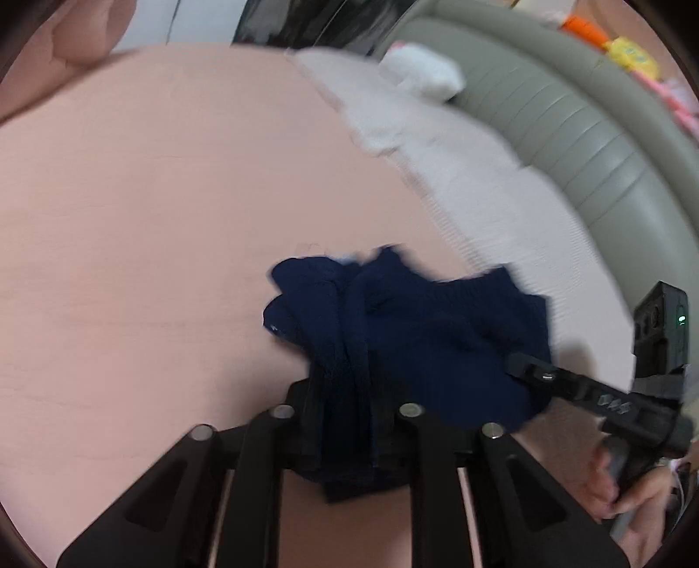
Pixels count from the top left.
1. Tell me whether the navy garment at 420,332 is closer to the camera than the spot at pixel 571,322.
Yes
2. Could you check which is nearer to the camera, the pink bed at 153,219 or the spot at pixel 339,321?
The spot at pixel 339,321
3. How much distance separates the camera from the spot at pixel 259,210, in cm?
19.7 cm
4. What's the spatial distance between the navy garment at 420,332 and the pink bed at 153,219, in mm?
192 mm
